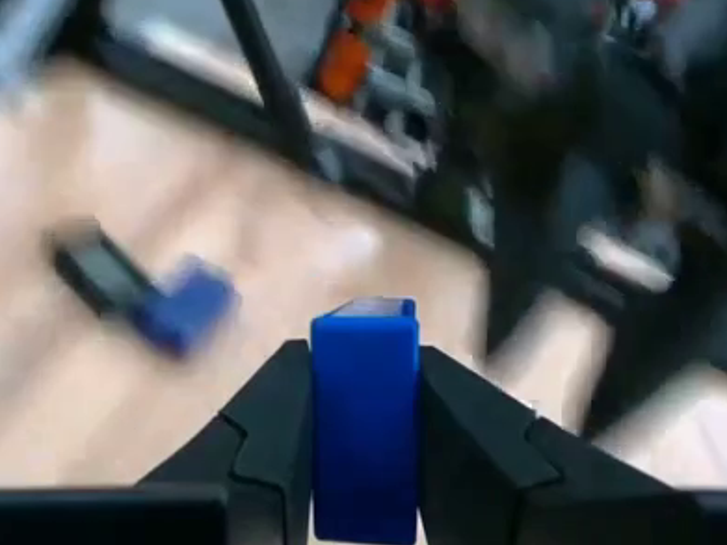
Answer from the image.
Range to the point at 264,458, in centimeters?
About 6.3 cm
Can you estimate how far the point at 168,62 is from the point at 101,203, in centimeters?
About 23.7 cm
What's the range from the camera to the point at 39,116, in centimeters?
About 43.1 cm
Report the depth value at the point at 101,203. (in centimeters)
About 38.3 cm
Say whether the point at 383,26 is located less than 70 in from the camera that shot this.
Nope
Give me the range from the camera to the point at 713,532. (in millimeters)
About 38 mm
